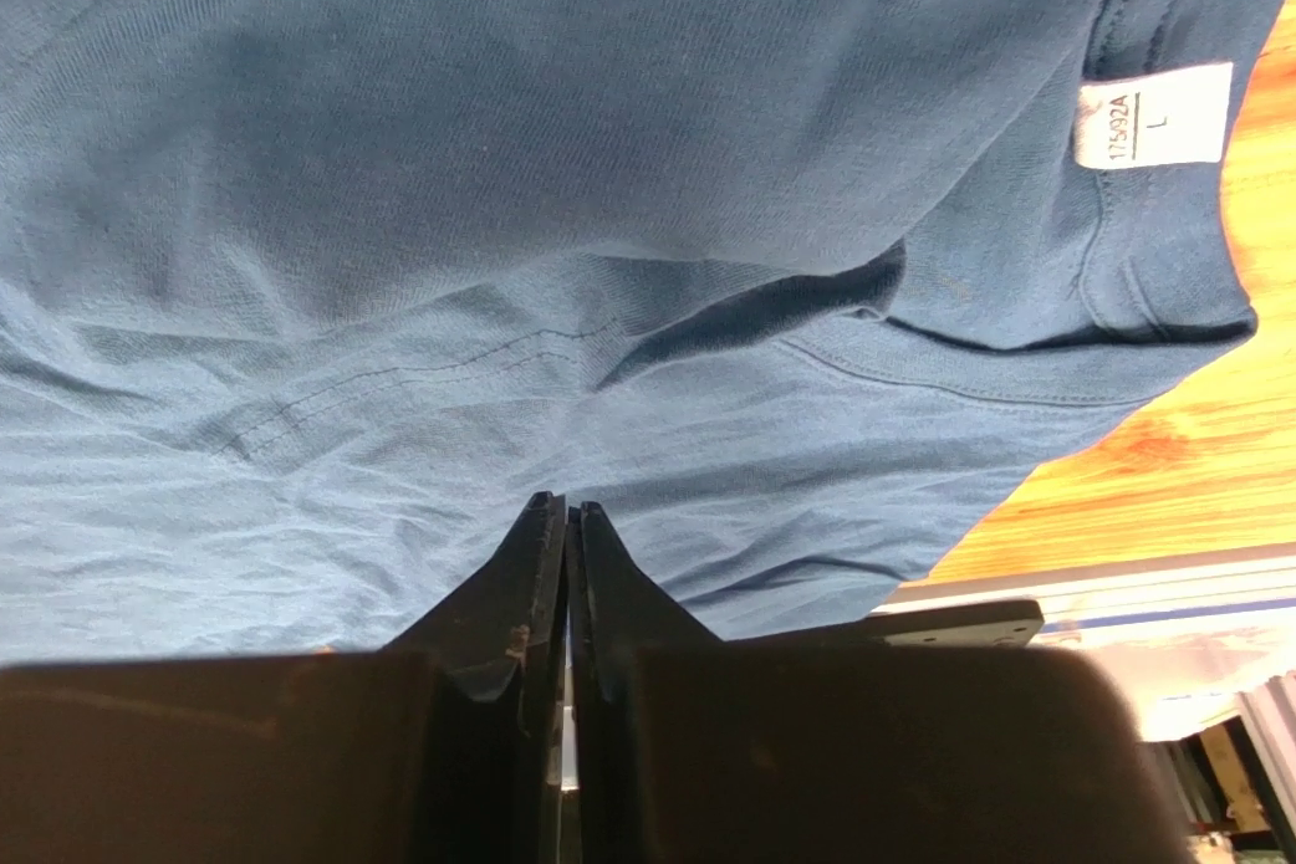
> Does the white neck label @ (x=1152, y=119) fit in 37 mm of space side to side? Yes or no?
yes
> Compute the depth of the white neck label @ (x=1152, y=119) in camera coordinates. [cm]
13.2 cm
